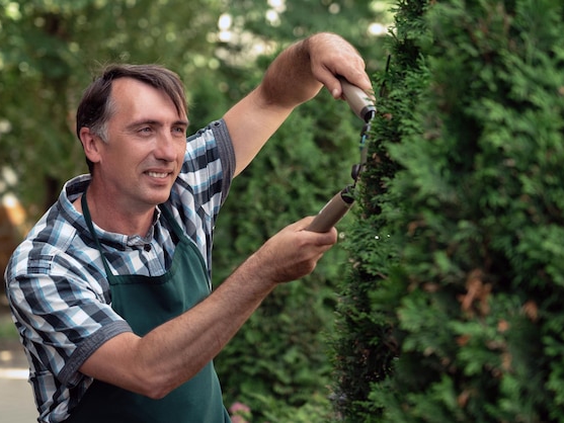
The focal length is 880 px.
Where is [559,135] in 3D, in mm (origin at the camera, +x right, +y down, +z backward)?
(441, -122, -1402)

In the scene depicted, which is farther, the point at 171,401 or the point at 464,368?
the point at 171,401

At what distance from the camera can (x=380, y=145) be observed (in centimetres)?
200

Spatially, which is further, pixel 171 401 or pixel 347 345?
pixel 171 401

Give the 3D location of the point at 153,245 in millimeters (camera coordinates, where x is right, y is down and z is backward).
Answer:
(-415, 109, -2852)

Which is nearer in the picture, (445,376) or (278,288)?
(445,376)

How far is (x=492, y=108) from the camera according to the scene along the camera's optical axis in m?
1.46

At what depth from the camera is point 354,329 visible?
6.84 ft

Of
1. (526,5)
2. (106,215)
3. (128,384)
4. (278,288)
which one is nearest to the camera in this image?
(526,5)

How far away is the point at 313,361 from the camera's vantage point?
5472mm

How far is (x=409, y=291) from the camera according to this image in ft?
5.18

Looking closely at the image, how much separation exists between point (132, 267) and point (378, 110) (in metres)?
1.06

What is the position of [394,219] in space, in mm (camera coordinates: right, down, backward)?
(218, 15, -1712)

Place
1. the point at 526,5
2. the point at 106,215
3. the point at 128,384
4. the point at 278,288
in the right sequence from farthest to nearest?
the point at 278,288 → the point at 106,215 → the point at 128,384 → the point at 526,5

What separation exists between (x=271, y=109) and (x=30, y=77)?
36.0ft

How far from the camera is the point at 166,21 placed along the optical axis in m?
13.0

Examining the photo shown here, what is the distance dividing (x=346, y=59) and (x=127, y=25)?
35.2ft

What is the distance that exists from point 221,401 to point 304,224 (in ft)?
3.22

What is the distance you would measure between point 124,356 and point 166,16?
11.2 meters

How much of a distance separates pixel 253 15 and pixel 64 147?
3.57 metres

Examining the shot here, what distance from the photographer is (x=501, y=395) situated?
4.77 ft

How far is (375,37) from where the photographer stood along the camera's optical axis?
14141 mm

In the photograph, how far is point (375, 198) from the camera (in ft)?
6.44
